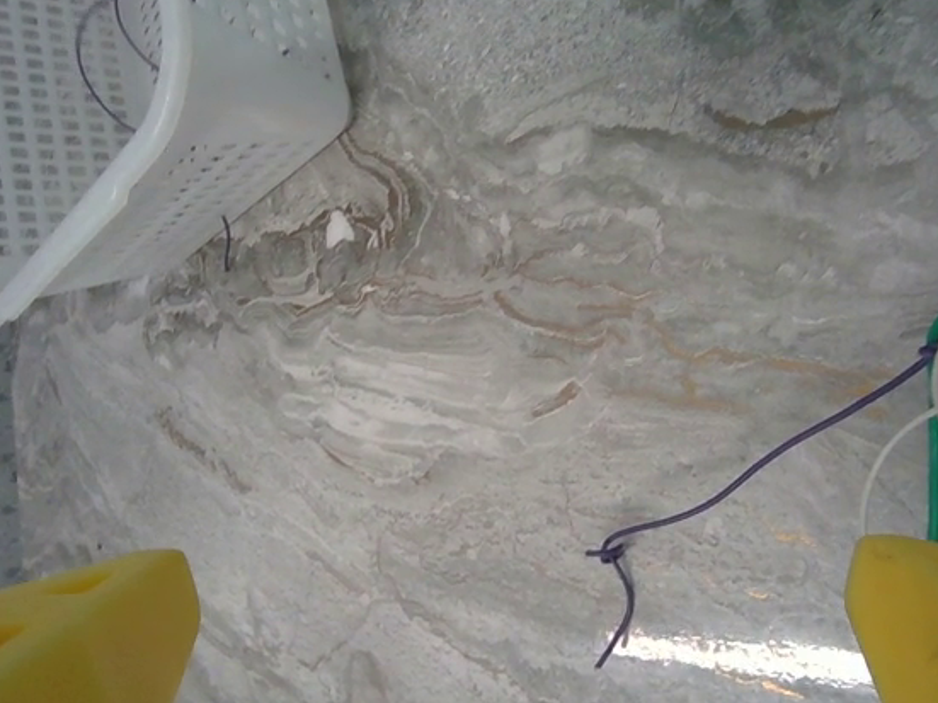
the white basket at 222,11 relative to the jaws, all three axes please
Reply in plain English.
The move is 10.6 cm left, 7.2 cm up and 19.5 cm forward.
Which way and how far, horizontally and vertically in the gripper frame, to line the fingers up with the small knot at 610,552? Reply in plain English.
To line the gripper up with the small knot at 610,552 in its own frame, it should move 3.3 cm right and 9.9 cm down.
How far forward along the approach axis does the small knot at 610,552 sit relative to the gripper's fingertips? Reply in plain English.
About 10.5 cm, forward only.
